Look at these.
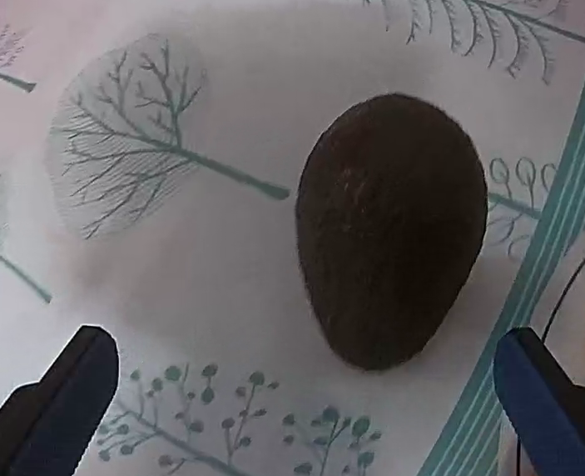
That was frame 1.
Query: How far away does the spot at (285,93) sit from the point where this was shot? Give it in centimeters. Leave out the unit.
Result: 20.0
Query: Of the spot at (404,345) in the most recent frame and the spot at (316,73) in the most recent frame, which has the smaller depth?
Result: spot at (404,345) in the most recent frame
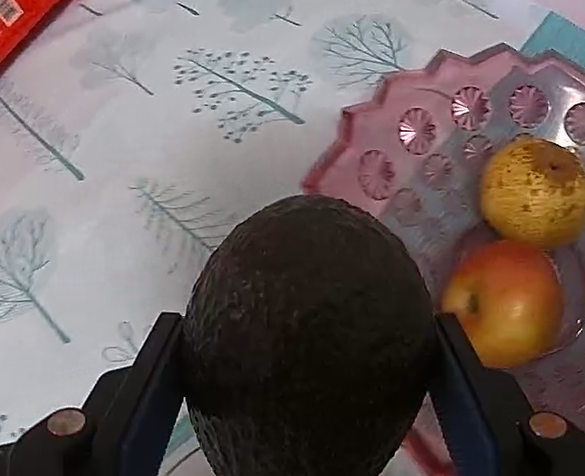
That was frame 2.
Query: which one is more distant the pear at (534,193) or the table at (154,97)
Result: table
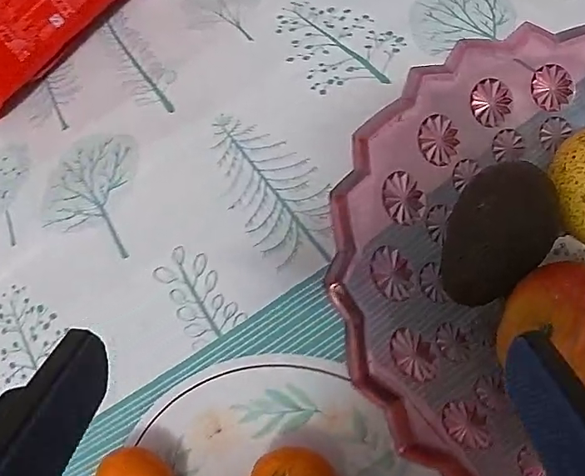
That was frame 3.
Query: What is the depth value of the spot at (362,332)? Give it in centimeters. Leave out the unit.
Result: 21.9
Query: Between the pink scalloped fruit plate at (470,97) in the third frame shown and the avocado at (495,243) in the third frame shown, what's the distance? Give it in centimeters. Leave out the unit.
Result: 9.6
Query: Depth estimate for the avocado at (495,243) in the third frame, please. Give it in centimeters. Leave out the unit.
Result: 23.2
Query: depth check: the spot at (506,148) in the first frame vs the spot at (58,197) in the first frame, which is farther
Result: spot at (58,197) in the first frame
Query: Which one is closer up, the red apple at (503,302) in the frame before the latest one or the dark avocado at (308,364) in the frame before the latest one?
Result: dark avocado
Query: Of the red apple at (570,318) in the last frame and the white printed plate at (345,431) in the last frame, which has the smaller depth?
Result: red apple
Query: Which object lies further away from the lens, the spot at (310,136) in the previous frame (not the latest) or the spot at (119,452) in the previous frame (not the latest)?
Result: spot at (310,136) in the previous frame (not the latest)
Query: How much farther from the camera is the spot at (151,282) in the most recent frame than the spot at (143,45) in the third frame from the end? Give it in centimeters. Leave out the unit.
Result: 10.6
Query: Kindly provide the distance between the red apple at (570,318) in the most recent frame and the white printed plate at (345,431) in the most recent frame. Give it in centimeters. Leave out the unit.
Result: 13.2
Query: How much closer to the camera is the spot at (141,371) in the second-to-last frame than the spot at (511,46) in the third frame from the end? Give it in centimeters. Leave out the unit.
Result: 8.7
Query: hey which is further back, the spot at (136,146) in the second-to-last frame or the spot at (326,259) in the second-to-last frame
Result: spot at (136,146) in the second-to-last frame
